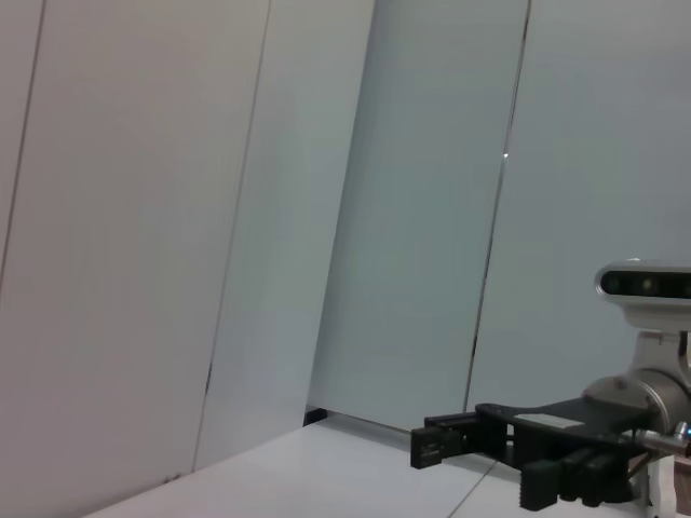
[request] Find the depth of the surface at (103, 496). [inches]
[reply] 28.4 in.
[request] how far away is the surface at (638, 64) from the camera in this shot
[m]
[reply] 0.934 m.
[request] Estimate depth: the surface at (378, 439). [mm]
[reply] 1080 mm.
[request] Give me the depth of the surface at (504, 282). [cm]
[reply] 99.9 cm.
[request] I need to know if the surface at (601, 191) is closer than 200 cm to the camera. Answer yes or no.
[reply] Yes.
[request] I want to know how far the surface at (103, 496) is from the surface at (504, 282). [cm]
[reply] 62.1 cm.
